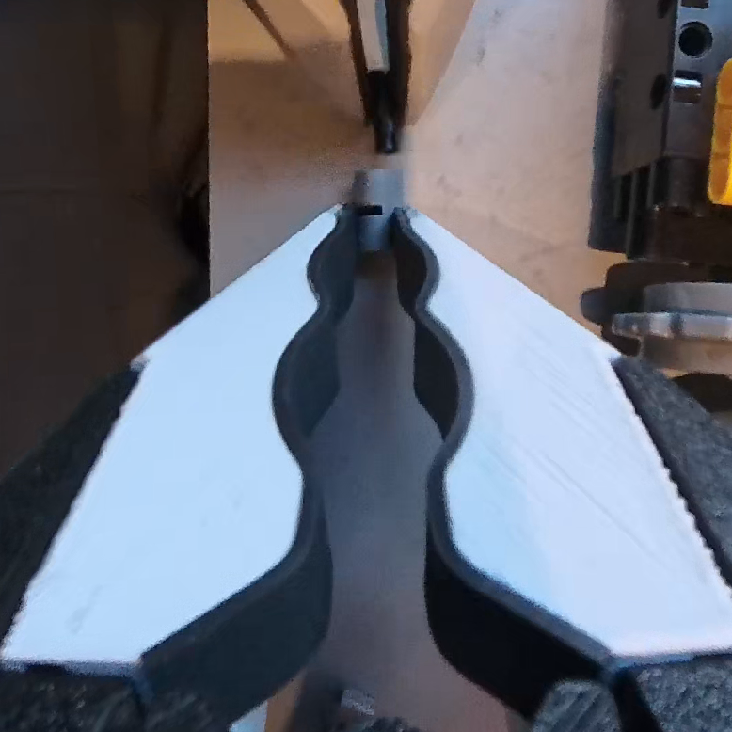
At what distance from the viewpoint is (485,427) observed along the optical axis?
8.7cm

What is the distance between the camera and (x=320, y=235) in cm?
12.2

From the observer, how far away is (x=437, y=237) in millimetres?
123

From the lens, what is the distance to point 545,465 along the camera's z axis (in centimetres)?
8.3

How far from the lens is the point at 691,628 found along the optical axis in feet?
0.222

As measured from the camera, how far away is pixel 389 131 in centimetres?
14.5

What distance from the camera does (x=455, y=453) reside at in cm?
8.5

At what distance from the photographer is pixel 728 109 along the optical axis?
117mm
